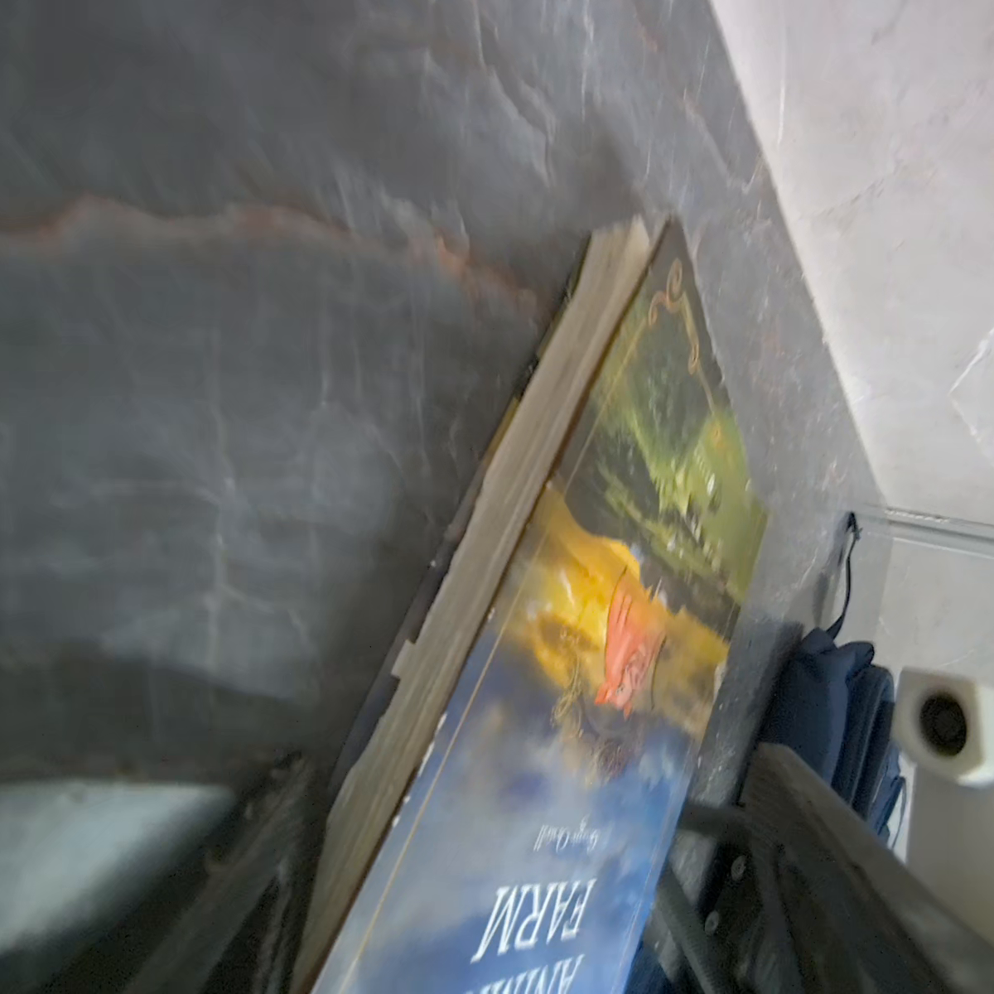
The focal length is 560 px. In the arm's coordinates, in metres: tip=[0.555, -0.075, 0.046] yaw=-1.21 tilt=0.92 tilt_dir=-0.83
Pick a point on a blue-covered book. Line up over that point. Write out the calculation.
Blue-covered book: at (509, 888)
Going straight down, the gripper lands at: (479, 763)
Error right in the image ≈ 0.010 m
Error up in the image ≈ -0.033 m
Image right, in the arm's axes = (cos(yaw), sin(yaw)) = (cos(-1.21), sin(-1.21)) = (0.353, -0.936)
Image up, in the arm's axes = (-sin(yaw), cos(yaw)) = (0.936, 0.353)
Move = error right × image right + error up × image up = 0.010 × (0.353, -0.936) + (-0.033) × (0.936, 0.353) = (-0.027, -0.021) m
Goal = tip + move = (0.555, -0.075) + (-0.027, -0.021) = (0.528, -0.096) m
Distance to move = √((-0.027)² + (-0.021)²) = 0.034 m
Lined up already (within 0.02 m)? 0.034 ≥ 0.02, so no
